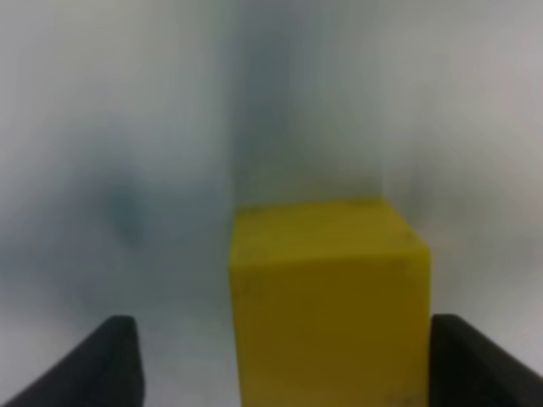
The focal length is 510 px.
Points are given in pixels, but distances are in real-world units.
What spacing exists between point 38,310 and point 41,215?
29 mm

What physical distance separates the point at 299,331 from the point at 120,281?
0.206ft

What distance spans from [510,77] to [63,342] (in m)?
0.144

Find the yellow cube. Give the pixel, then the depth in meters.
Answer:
[328,296], 0.107 meters

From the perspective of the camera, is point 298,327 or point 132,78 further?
point 132,78

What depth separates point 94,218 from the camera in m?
0.142

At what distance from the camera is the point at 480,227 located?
144mm

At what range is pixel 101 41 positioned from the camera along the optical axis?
0.426 ft

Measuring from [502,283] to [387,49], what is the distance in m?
0.074

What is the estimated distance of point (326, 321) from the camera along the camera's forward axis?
0.108 meters

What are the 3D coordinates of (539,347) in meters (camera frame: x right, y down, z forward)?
(0.080, 0.044, 0.154)

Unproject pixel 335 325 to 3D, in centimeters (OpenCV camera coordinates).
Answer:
(1.4, 2.6, 10.8)

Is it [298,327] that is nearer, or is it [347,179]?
[298,327]

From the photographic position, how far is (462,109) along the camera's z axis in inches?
5.32

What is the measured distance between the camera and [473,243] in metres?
0.145

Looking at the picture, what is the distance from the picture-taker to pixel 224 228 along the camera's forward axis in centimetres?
14.4

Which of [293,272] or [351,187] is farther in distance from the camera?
[351,187]

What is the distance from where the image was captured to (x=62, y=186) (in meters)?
0.140
